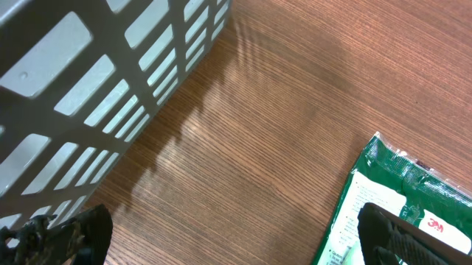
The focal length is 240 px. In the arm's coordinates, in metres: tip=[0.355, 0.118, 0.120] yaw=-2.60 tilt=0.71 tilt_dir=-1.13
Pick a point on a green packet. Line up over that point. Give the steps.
Green packet: at (391, 180)
Going straight down, the gripper lands at: (224, 204)
Gap right in the picture ≈ 0.163 m
Gap up in the picture ≈ 0.023 m
Picture right, in the arm's axes = (cos(yaw), sin(yaw)) = (cos(-2.60), sin(-2.60)) = (-0.857, -0.516)
Picture up, in the arm's axes = (-sin(yaw), cos(yaw)) = (0.516, -0.857)
Move = gap right * picture right + gap up * picture up = 0.163 * (-0.857, -0.516) + 0.023 * (0.516, -0.857) = (-0.128, -0.104) m
New position = tip + move = (0.355, 0.118) + (-0.128, -0.104) = (0.227, 0.014) m
Length of the move = sqrt((-0.128)^2 + (-0.104)^2) = 0.165 m
Already lined up (within 0.02 m)? 0.165 >= 0.02, so no
